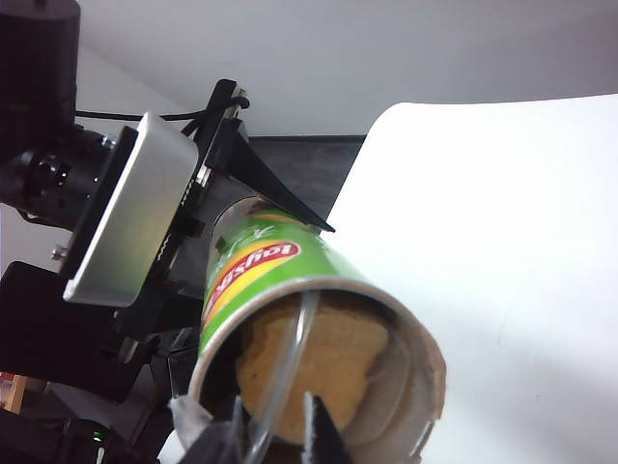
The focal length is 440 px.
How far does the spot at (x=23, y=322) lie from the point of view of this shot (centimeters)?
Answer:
around 169 centimeters
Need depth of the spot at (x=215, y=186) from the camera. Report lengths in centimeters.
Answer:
around 24 centimeters
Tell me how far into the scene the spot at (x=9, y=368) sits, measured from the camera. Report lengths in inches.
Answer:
around 66 inches
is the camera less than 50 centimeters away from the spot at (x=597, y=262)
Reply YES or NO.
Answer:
YES
